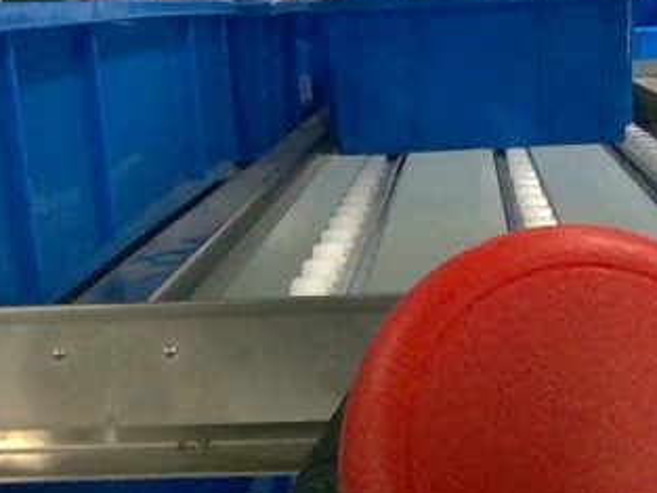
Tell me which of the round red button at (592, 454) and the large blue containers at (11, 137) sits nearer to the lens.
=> round red button
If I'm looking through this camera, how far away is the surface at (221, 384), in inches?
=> 17.3
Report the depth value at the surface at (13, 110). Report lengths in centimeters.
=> 44.8
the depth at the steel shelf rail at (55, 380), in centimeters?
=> 45.1
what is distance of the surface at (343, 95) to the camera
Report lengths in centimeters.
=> 90.7
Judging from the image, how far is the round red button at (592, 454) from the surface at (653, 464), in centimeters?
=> 0.5
